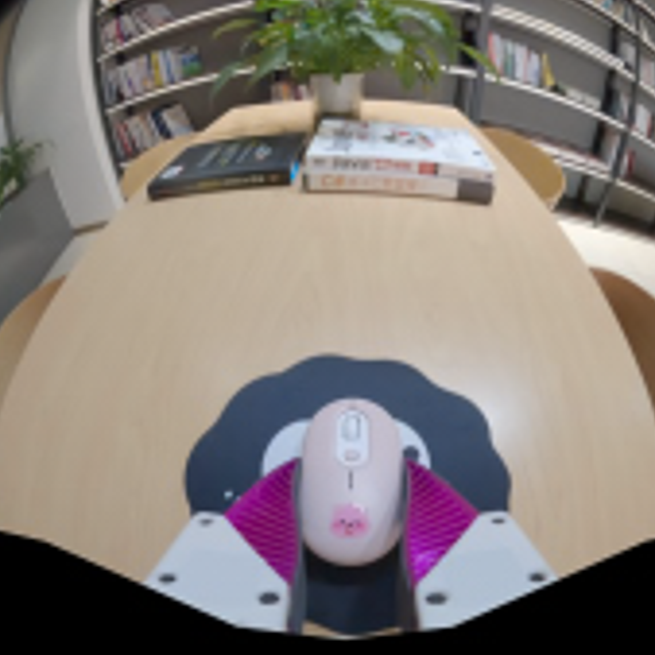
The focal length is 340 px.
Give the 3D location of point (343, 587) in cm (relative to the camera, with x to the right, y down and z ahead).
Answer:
(0.7, 15.3, 15.6)

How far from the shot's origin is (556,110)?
1.493 meters

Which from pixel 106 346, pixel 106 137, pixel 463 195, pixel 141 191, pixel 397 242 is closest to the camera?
pixel 106 346

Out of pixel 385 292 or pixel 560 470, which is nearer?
pixel 560 470

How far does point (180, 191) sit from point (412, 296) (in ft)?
1.304

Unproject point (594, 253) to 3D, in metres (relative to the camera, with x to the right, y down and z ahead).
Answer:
(1.664, -0.474, 1.590)

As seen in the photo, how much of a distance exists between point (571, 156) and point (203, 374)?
2.265 meters

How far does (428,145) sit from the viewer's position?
17.35 inches

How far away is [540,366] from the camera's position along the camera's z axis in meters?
0.250

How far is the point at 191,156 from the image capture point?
20.38 inches

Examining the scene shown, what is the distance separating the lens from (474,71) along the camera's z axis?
1237 millimetres

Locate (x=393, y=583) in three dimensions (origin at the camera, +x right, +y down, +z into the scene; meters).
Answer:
(0.037, 0.151, 0.154)

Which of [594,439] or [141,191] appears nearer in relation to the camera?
[594,439]

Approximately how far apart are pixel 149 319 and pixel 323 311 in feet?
0.573

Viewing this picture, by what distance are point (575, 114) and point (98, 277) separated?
2.666 metres

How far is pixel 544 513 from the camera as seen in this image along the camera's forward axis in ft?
0.564

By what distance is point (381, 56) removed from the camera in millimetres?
435

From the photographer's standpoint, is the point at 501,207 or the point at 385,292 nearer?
the point at 385,292

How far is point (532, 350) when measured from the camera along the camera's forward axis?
26.1 cm

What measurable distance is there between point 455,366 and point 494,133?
84.5cm

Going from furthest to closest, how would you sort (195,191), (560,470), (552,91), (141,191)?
(552,91) → (141,191) → (195,191) → (560,470)

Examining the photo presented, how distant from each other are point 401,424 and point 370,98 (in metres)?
2.038

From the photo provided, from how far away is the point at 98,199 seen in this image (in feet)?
6.147
